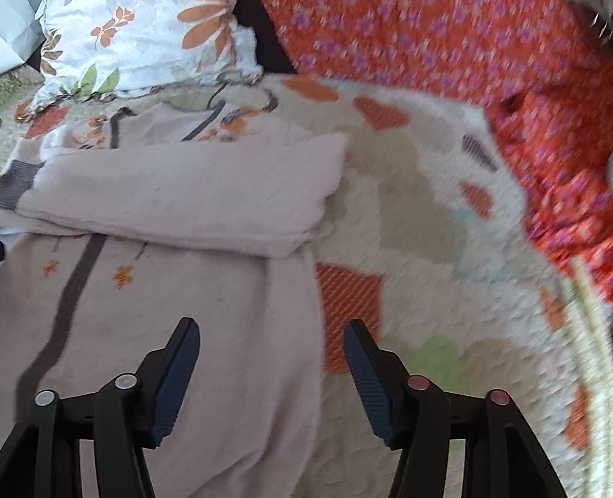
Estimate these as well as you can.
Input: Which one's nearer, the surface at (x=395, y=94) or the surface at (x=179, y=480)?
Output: surface at (x=179, y=480)
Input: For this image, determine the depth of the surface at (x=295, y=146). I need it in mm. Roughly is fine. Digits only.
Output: 292
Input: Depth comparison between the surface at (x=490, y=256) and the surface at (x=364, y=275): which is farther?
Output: surface at (x=490, y=256)
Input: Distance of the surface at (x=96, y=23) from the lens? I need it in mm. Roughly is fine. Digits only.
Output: 288
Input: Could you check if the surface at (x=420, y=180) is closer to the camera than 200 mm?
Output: Nope.
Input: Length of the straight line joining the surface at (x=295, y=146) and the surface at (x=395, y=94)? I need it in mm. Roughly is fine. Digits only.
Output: 290
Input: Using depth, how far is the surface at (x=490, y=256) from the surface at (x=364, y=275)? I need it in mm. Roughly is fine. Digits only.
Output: 166
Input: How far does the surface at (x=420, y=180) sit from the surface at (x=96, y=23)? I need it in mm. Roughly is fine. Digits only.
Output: 563
